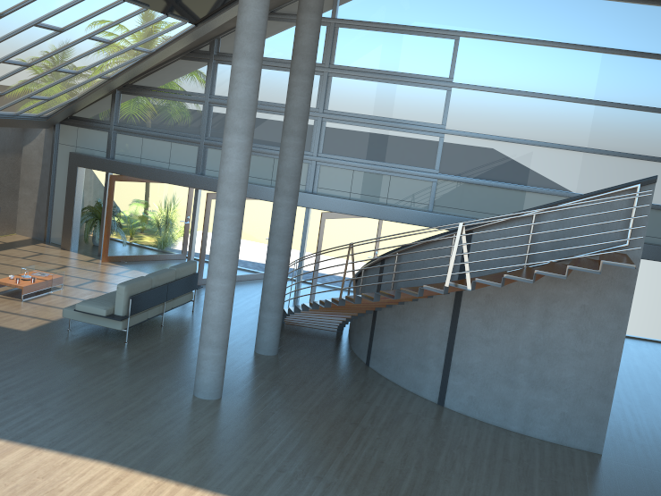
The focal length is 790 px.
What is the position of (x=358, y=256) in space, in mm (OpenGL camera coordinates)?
(590, -190, -17020)

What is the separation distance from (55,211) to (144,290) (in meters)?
7.35

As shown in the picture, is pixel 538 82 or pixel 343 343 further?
pixel 538 82

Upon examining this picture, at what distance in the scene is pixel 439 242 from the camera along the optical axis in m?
11.4

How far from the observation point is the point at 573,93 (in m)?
15.1

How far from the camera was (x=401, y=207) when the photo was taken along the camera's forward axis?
1554cm

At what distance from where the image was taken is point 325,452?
363 inches

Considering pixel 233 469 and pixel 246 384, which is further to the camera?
pixel 246 384

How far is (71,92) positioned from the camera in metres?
16.5

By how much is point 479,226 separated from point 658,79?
21.2 feet

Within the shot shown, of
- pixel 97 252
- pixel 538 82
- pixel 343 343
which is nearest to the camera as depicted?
pixel 343 343

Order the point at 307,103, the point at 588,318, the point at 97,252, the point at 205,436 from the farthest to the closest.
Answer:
1. the point at 97,252
2. the point at 307,103
3. the point at 588,318
4. the point at 205,436

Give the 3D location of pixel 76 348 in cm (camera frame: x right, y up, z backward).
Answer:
(-374, -148, -1158)

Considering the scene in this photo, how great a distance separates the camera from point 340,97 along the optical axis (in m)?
15.8

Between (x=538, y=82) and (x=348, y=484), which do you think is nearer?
(x=348, y=484)

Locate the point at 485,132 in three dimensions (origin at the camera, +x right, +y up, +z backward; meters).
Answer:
(2.97, 2.22, -15.35)

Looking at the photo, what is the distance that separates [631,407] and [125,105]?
1190 centimetres

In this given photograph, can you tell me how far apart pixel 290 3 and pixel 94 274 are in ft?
22.5

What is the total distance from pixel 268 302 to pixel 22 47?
19.2 feet

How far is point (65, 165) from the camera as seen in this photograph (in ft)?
60.5

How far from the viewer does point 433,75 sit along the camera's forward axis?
15361 millimetres

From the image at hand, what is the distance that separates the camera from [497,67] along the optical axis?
49.7 feet

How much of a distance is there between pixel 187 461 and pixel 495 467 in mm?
3642
